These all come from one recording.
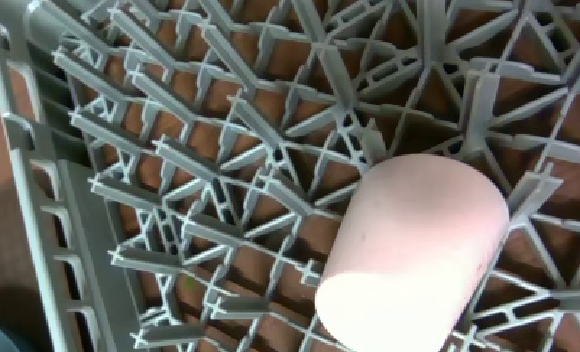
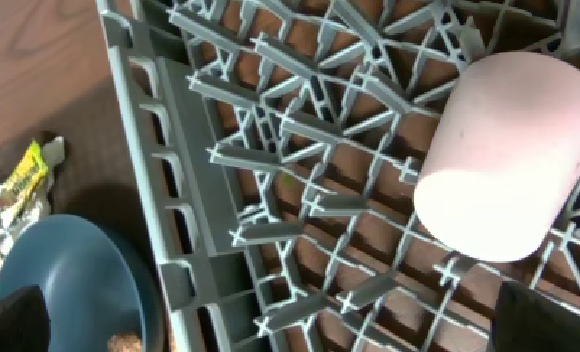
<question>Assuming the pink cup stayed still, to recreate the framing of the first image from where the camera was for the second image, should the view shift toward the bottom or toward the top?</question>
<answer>toward the top</answer>
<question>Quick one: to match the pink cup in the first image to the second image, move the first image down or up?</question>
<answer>up</answer>
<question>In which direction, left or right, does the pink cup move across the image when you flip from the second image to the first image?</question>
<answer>left</answer>
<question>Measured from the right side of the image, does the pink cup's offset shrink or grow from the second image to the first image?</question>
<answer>grow</answer>
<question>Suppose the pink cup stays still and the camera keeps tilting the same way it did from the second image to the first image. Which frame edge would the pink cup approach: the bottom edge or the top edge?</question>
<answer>the bottom edge</answer>
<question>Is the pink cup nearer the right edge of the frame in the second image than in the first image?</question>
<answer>yes</answer>
